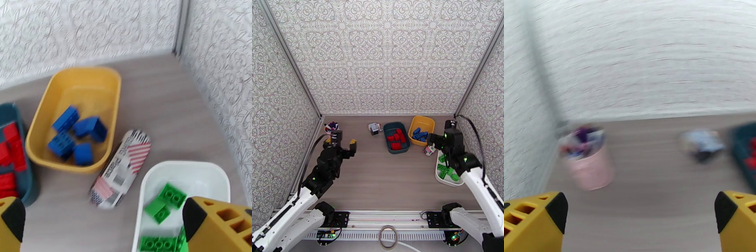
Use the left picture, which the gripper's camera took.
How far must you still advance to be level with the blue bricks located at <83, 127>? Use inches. Depth-wise, along the approach, the blue bricks located at <83, 127> lies in front of the fingers by 10.9 inches.
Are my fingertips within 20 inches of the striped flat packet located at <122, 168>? yes
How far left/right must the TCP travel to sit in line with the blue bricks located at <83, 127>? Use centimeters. Centering the tool tip on the blue bricks located at <83, 127> calls for a sideways translation of 4.9 centimeters to the left.
